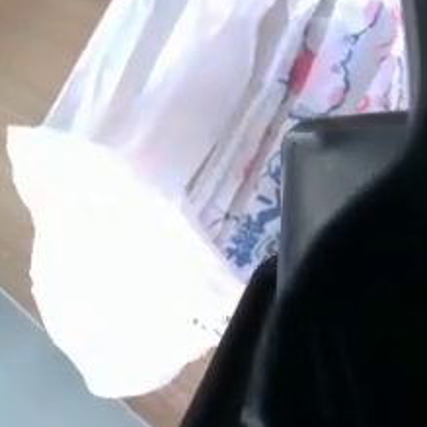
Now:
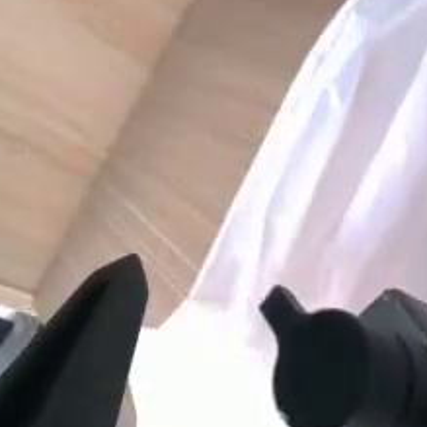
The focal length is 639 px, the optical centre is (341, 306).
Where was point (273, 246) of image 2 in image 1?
[102, 92]
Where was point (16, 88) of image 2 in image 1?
out of view
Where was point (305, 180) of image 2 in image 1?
[123, 51]
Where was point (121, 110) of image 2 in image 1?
out of view
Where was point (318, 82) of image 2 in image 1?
out of view
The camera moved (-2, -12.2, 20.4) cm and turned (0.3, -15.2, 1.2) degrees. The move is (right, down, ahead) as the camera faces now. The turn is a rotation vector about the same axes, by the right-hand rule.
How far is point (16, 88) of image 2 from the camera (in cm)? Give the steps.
Same point in image 1: out of view, so can't triangulate
Estimated depth ≈ 48.8 cm
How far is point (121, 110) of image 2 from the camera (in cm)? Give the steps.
Same point in image 1: out of view, so can't triangulate
Estimated depth ≈ 53.8 cm
